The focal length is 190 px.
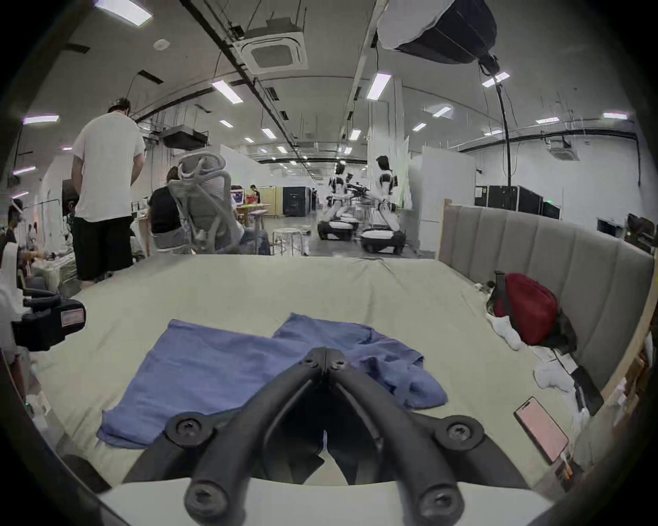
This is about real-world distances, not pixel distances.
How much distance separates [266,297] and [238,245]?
86.2 centimetres

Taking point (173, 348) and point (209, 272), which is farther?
point (209, 272)

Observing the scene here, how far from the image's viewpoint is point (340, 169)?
140.73 inches

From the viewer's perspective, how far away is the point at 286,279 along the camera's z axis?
0.777 meters

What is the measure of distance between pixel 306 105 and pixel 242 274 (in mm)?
7859

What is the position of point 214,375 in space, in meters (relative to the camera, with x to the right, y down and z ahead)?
(-0.222, 0.218, 0.295)

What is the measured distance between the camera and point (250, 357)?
0.361 metres

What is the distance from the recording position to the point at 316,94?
201.93 inches

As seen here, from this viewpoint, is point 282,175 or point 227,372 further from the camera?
point 282,175

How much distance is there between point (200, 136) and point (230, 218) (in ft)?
22.191

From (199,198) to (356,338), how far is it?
1.254 metres

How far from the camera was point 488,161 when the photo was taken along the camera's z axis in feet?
16.223

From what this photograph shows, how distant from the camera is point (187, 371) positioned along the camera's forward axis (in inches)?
11.33

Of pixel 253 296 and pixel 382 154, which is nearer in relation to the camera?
pixel 253 296

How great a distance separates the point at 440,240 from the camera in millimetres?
1047

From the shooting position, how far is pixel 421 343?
1.358 feet

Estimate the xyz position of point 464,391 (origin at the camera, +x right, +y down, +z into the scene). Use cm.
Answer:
(26.1, 24.6, 26.1)

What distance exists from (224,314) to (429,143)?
864.3 cm

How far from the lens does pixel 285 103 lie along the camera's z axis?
5676 millimetres

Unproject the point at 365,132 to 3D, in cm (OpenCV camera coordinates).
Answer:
(129.4, -467.7, 590.6)

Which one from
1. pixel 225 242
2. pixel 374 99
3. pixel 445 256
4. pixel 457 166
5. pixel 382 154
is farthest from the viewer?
pixel 382 154

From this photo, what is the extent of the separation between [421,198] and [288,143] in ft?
23.056

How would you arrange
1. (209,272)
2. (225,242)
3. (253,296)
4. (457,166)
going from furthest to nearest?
(457,166), (225,242), (209,272), (253,296)
